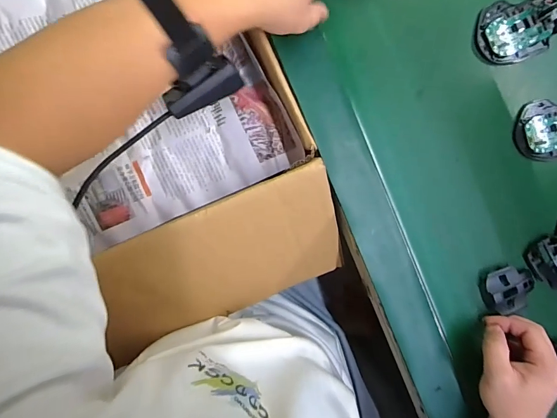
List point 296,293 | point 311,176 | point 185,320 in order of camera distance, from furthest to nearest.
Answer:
point 296,293 → point 185,320 → point 311,176

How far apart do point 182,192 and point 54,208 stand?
0.165 metres

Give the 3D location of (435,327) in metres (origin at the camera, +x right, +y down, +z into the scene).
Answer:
(0.180, 0.135, 0.399)

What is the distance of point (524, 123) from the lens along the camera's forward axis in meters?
0.397

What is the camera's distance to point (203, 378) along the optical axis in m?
0.278

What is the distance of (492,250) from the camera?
40.3cm

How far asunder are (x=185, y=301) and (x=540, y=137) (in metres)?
0.455

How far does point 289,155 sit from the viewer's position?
1.344 ft

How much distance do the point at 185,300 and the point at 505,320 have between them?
355 mm

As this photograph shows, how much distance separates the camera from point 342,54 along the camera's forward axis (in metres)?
0.388

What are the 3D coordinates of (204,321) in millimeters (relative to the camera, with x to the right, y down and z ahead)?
(-87, 136, 455)

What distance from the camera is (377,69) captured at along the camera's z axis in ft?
1.301

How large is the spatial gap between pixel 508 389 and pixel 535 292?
12.8 centimetres

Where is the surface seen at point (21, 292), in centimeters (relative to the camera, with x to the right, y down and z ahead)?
(-12.6, 4.1, 19.8)

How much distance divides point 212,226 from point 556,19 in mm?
463

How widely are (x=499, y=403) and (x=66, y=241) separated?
1.330 feet

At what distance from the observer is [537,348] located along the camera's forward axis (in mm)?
346

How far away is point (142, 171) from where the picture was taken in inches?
15.81

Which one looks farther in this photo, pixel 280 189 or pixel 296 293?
pixel 296 293

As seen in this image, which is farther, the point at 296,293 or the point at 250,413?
the point at 296,293

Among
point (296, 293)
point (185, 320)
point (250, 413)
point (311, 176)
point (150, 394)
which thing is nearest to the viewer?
point (150, 394)

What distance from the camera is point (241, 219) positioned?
0.370 m

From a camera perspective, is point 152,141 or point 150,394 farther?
point 152,141
